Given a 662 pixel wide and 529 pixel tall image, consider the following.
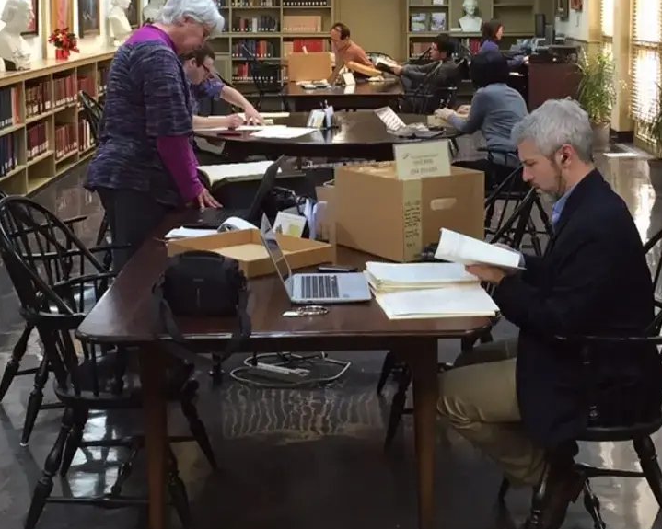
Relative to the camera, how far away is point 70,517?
3.49 metres

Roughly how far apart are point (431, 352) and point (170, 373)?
0.81 metres

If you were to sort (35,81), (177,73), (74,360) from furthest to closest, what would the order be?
(35,81) > (177,73) > (74,360)

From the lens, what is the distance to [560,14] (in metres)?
15.4

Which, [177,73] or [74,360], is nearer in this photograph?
[74,360]

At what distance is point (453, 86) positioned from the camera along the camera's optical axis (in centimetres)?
1094

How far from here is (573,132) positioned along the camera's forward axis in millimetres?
2963

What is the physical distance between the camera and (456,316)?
115 inches

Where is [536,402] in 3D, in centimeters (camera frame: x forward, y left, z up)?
(291, -52, -35)

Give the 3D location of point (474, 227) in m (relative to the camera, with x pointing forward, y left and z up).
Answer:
(3.53, -0.44, 0.11)

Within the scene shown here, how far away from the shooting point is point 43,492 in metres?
3.29

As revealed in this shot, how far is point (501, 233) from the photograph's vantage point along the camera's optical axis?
4.15 m

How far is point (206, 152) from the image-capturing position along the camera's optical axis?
274 inches

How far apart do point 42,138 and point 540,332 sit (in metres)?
7.55

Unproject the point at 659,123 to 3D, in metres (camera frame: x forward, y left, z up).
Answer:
(8.62, -2.48, 1.06)

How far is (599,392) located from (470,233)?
76 cm

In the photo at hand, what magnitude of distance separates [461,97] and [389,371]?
38.9 feet

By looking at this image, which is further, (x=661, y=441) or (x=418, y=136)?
(x=418, y=136)

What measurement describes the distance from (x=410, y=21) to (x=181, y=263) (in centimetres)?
1439

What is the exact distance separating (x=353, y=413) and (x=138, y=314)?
1562mm

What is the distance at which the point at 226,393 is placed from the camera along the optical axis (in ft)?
15.0

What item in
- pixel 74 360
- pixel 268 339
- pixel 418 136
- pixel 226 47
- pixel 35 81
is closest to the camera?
pixel 268 339

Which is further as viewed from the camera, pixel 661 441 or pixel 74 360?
pixel 661 441
